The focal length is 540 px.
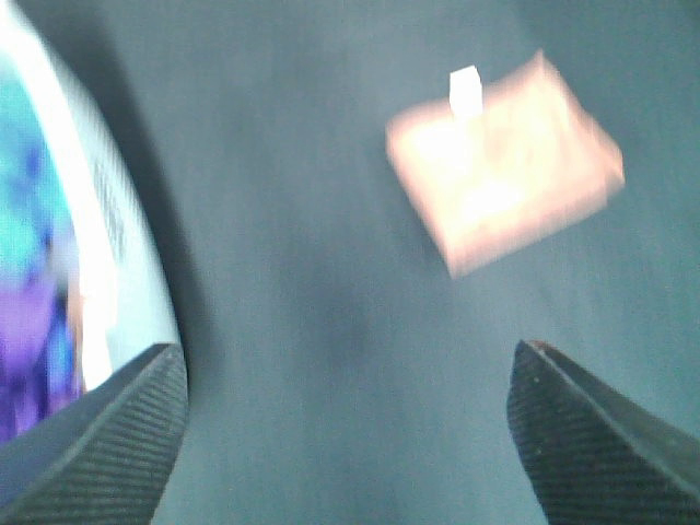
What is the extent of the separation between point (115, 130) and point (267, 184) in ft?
0.487

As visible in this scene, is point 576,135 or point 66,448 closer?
point 66,448

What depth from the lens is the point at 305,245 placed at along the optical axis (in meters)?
0.478

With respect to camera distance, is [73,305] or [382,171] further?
[382,171]

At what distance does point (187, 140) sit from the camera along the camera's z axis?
498mm

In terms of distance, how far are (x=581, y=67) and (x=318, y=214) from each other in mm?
289

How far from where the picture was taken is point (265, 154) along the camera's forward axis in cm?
49.6

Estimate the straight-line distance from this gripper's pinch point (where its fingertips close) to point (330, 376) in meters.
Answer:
0.343

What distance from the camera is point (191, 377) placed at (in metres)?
0.450

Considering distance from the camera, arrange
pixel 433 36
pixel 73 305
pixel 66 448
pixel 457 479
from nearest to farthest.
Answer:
pixel 66 448 → pixel 73 305 → pixel 457 479 → pixel 433 36

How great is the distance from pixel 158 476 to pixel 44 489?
0.135ft

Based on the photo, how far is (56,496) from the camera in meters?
0.069

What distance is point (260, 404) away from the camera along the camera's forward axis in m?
0.447

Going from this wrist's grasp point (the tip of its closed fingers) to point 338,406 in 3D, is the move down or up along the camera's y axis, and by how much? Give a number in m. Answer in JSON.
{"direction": "down", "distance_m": 0.107}

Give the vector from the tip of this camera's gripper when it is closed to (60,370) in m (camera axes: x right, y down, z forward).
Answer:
(-0.173, 0.048, 0.208)

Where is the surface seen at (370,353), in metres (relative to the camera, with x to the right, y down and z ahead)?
(0.019, 0.098, 0.458)

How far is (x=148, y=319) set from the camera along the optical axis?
0.369 m

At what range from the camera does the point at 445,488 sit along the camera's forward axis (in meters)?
0.435

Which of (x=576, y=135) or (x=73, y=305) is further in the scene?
(x=576, y=135)

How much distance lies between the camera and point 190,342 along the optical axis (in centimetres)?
45.7

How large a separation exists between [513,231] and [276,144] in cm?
23.0

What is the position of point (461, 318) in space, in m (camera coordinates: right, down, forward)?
(0.097, 0.069, 0.466)

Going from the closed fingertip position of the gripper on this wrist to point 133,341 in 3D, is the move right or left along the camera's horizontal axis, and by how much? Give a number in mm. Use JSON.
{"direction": "left", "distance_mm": 128}

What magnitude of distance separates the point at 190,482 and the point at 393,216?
276mm

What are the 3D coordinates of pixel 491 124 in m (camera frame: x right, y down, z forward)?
(0.124, -0.099, 0.468)

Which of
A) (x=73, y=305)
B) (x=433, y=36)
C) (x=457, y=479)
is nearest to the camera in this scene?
(x=73, y=305)

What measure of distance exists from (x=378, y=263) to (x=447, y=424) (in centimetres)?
14.6
